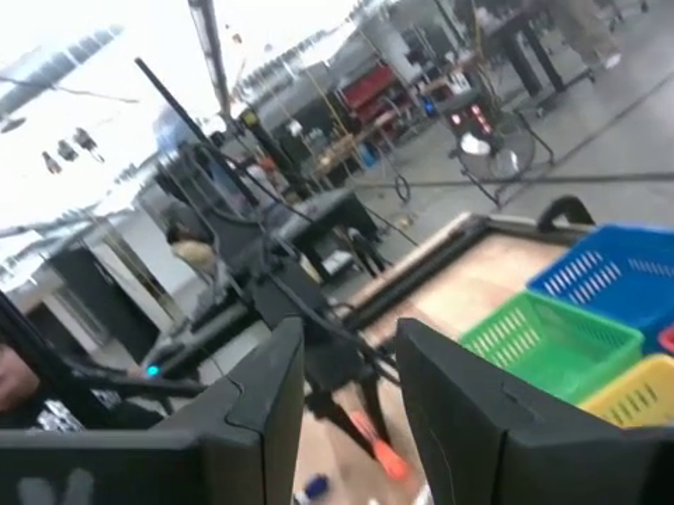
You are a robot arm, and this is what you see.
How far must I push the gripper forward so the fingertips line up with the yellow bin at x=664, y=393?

Around 15.6cm forward.

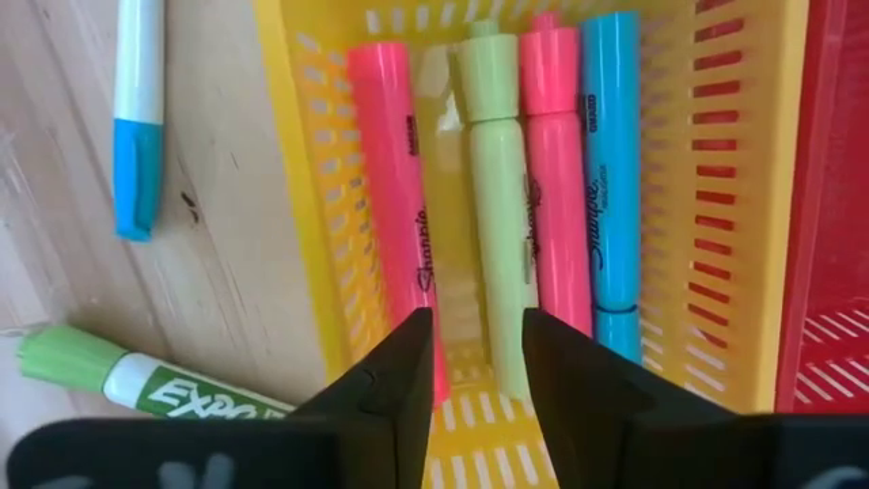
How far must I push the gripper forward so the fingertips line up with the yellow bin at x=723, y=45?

Around 2.5cm forward.

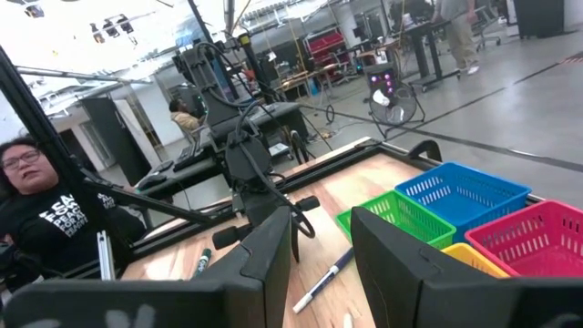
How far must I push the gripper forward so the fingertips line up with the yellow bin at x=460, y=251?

Around 17.7cm forward.

